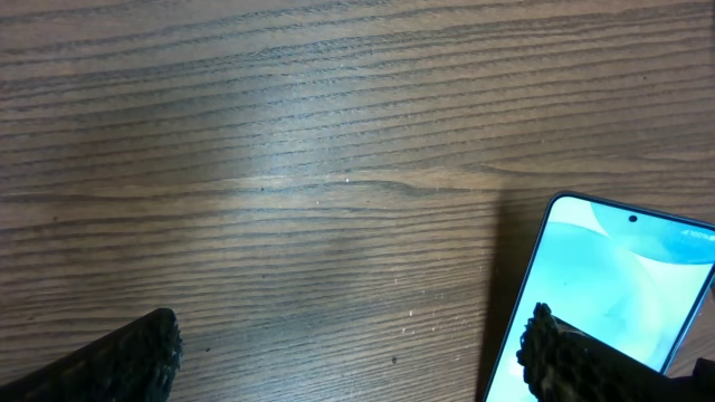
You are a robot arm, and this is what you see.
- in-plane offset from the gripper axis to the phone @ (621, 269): right by 14 centimetres, then down by 4 centimetres
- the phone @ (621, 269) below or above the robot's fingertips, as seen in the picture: above
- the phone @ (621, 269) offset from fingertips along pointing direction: 8 centimetres
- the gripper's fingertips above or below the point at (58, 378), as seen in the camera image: above
